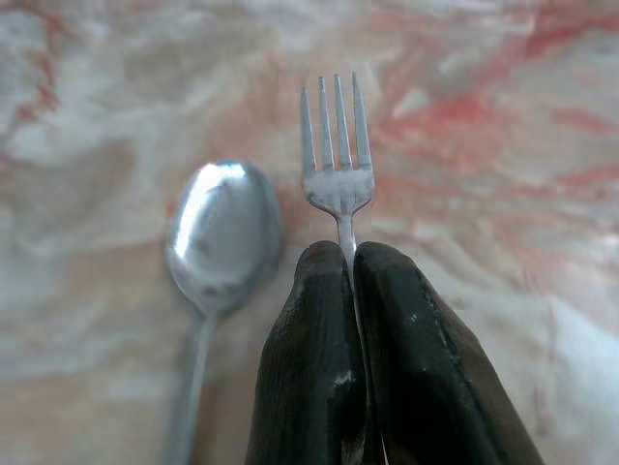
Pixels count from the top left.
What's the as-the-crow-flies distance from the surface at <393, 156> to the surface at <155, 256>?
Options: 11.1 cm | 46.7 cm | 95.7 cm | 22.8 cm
11.1 cm
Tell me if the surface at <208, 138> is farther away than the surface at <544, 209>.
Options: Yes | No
Yes
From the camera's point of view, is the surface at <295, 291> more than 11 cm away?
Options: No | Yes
No
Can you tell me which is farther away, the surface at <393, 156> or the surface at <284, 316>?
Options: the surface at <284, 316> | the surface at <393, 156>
the surface at <393, 156>
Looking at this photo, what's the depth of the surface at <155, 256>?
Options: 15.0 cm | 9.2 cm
15.0 cm
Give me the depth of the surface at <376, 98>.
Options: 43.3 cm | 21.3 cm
21.3 cm
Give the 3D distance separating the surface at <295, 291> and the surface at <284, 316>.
0.7 cm
